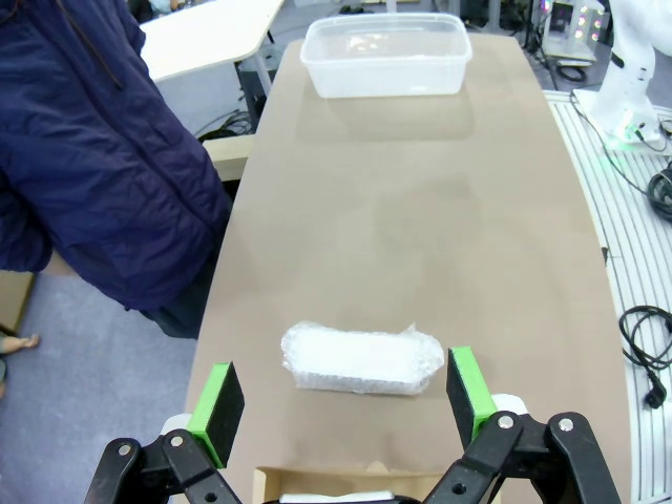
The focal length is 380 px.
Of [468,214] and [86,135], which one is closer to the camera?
[86,135]

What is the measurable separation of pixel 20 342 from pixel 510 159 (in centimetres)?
244.2

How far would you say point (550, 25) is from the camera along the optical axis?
6.916 feet

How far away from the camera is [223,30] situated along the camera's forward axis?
1047 mm

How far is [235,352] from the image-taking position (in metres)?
0.498

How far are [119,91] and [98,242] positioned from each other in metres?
0.229

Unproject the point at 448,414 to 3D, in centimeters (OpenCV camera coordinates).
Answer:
(13.2, 18.7, 41.9)

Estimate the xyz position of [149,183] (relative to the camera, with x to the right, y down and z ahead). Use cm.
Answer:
(-29.1, -11.6, 53.0)

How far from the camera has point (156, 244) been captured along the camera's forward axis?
1.921 ft

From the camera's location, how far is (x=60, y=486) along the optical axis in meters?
1.239

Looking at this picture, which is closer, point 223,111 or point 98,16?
point 98,16

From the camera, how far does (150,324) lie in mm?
1641

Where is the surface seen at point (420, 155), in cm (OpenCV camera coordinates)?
(13.9, -17.5, 62.6)

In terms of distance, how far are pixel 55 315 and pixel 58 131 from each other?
6.349ft

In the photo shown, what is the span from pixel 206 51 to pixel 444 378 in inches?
42.50

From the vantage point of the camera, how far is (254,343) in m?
0.501

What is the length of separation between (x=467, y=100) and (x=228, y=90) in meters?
2.148

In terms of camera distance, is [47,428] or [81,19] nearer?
[81,19]

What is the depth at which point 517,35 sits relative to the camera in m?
2.169

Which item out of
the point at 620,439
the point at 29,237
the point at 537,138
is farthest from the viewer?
the point at 537,138

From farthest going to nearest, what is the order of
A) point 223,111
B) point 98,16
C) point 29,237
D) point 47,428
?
point 223,111
point 47,428
point 29,237
point 98,16

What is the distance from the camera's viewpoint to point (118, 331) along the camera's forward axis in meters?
1.642

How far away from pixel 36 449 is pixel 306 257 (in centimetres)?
199.7
